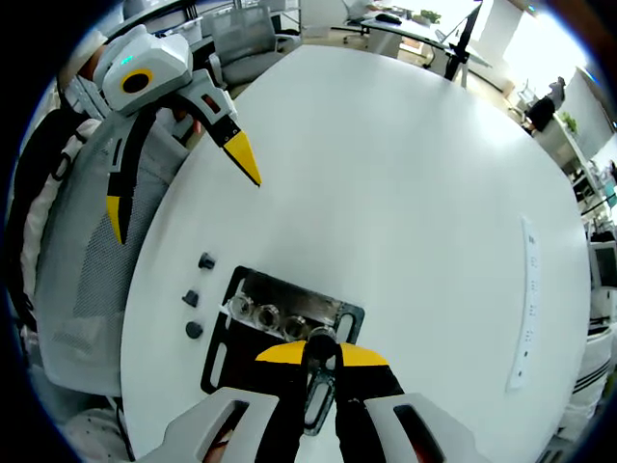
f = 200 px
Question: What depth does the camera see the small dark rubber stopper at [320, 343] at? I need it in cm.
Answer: 12 centimeters

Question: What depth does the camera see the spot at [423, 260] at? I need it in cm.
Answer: 21 centimeters

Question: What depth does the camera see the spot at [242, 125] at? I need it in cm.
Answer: 27 centimeters

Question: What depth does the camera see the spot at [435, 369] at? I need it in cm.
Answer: 17 centimeters

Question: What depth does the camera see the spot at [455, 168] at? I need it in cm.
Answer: 25 centimeters

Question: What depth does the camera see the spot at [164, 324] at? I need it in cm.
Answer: 18 centimeters

